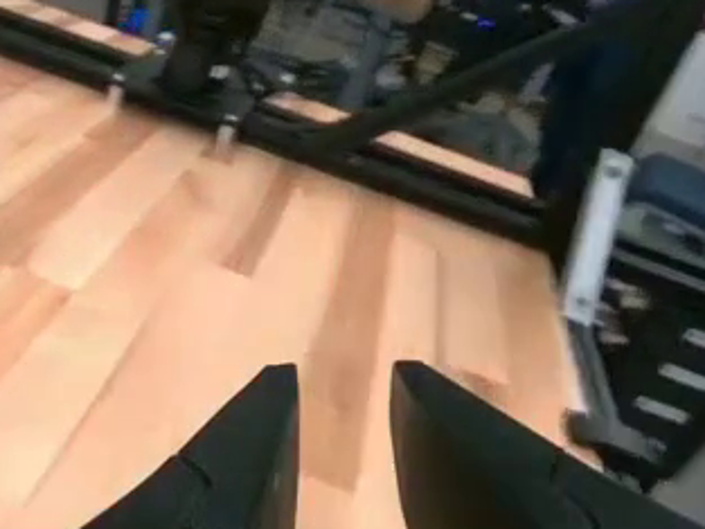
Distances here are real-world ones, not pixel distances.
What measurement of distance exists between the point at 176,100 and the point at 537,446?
614mm

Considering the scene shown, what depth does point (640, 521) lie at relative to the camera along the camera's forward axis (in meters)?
0.064

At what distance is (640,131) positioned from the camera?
619 mm

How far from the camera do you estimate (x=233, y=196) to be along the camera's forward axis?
565mm

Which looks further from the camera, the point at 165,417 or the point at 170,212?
the point at 170,212

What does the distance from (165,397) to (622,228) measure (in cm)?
52.3

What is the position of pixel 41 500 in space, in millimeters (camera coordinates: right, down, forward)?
(-126, 96, 283)

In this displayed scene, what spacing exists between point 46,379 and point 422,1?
1648mm

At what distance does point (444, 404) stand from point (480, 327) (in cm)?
44.5

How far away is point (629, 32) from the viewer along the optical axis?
590 mm

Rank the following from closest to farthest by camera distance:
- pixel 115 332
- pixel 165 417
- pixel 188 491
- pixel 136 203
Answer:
pixel 188 491 → pixel 165 417 → pixel 115 332 → pixel 136 203

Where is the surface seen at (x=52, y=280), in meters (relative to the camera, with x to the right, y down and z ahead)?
(-0.172, 0.009, 0.404)

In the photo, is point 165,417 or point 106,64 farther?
point 106,64

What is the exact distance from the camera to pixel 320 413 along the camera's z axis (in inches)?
15.35

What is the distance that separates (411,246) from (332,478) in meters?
0.281

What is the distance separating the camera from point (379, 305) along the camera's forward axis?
1.654 feet

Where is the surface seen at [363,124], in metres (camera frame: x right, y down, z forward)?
(0.008, -0.123, 0.650)

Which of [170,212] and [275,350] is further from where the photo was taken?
[170,212]

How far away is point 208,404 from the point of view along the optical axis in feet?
1.195

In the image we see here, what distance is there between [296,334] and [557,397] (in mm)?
177

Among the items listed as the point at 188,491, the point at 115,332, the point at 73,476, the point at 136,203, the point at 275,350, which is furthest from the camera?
the point at 136,203

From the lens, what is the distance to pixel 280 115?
0.693 metres

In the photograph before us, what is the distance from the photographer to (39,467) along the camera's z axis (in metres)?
0.296
